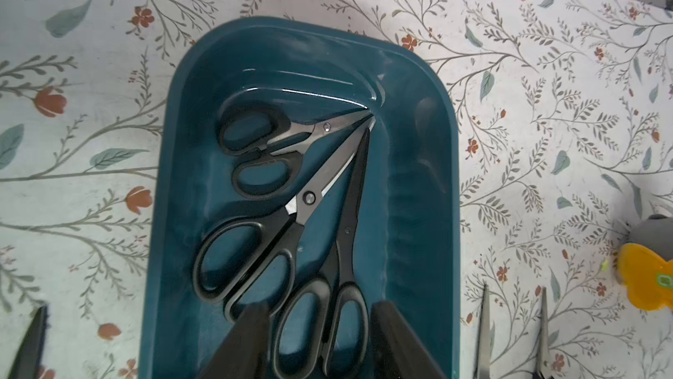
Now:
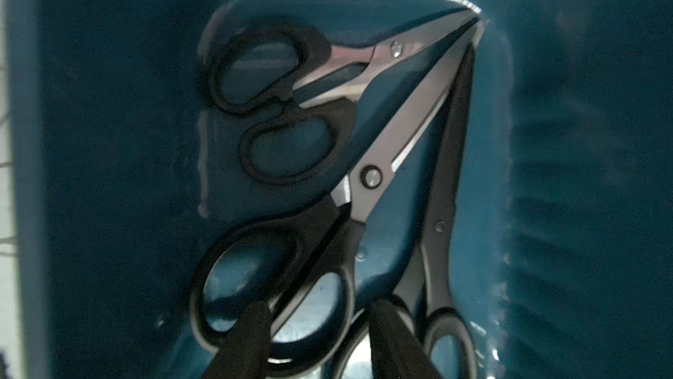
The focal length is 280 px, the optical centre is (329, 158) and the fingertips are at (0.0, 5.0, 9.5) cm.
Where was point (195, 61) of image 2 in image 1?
[213, 122]
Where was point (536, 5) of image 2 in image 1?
[397, 112]
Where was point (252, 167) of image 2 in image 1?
[239, 186]
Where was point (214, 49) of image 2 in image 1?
[224, 116]
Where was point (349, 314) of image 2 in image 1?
[291, 285]
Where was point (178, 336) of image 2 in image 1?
[183, 289]
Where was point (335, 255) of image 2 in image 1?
[284, 244]
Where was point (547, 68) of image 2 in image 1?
[405, 144]
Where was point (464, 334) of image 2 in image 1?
[361, 300]
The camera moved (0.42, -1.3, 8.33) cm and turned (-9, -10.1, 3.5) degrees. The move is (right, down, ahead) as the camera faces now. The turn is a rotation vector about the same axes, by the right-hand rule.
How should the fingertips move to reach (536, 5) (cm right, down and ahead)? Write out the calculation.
In image 1: (397, 112)
Lens distortion: small
Corrected for the turn = (397, 112) rotated by (9, 10.1, -3.5) degrees = (452, 54)
Shift in x = 452 - 536 = -84 px
Pixels from centre = 452 - 329 = 123 px
Depth = (focal length * move right - pixels from centre * move ahead) / shift = (280 * 0.42 - 123 * 8.33) / (-84) = (117.6 - 1024.59) / (-84) = -906.99 / (-84) = 10.8 cm
Right of the camera: about 8.0 cm
Down from the camera: about -5.6 cm
Offset = (right, down, depth) - fingertips = (8.0, -5.6, 10.8) - (0.0, 5.0, 9.5) = (8.0, -10.6, 1.3) cm
Is that point where the fingertips would close? no
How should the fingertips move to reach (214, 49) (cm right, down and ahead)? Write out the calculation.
In image 1: (224, 116)
Lens distortion: small
Corrected for the turn = (224, 116) rotated by (9, 10.1, -3.5) degrees = (271, 78)
Shift in x = 271 - 214 = 57 px
Pixels from centre = 271 - 329 = -58 px
Depth = (focal length * move right - pixels from centre * move ahead) / shift = (280 * 0.42 - (-58) * 8.33) / 57 = (117.6 - (-483.14)) / 57 = 600.74 / 57 = 10.5 cm
Right of the camera: about -4.3 cm
Down from the camera: about -3.8 cm
Offset = (right, down, depth) - fingertips = (-4.3, -3.8, 10.5) - (0.0, 5.0, 9.5) = (-4.3, -8.8, 1.0) cm
Is that point where the fingertips would close? no
